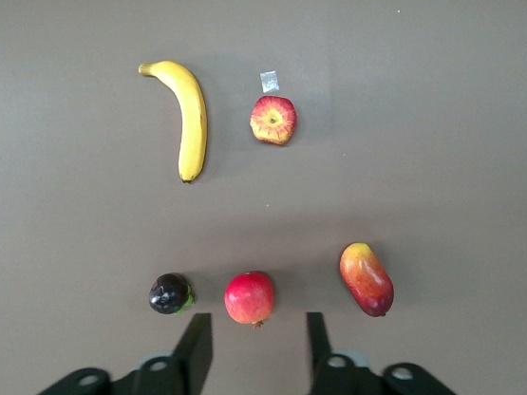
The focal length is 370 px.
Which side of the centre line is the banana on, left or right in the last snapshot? left
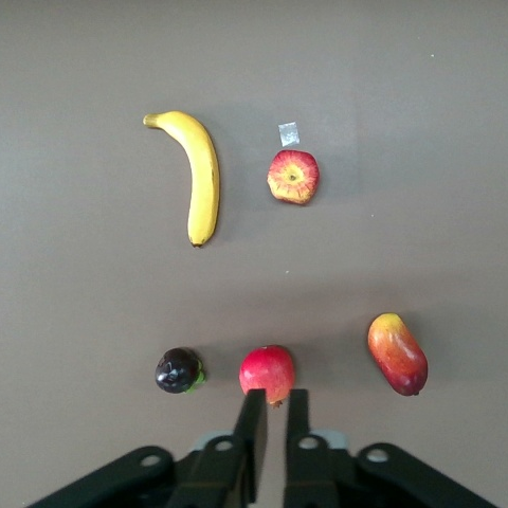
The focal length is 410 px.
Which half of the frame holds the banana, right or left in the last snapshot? left
